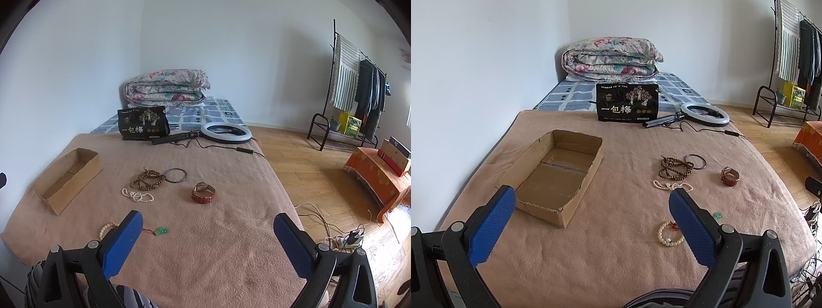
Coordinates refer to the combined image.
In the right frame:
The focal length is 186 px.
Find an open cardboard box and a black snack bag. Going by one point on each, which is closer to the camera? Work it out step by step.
Open cardboard box: at (557, 174), depth: about 46.1 cm
Black snack bag: at (627, 102), depth: about 67.9 cm
Depths: 46.1 < 67.9
Closer: open cardboard box
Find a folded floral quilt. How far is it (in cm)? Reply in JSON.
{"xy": [611, 60], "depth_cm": 126.8}
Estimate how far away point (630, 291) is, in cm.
21.3
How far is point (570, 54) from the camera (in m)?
1.238
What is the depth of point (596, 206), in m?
0.379
